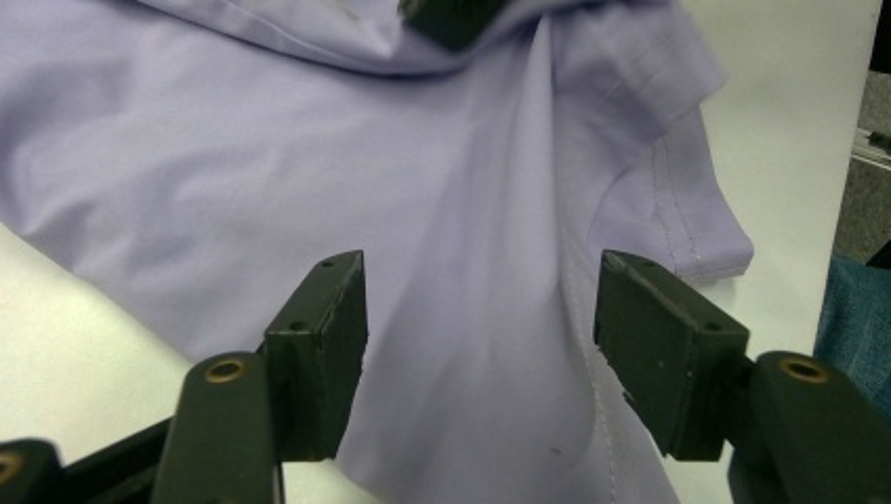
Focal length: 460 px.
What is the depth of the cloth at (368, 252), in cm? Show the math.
Real size ≈ 21.7 cm
Edge pixels: (45, 252), (751, 252)
Apparent size = 751 - 45 = 706 px
Distance = focal length * real size / apparent size = 460 * 21.7 / 706 = 14.1 cm
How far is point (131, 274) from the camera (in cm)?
12.7
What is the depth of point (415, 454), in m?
0.103
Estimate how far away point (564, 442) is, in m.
0.102
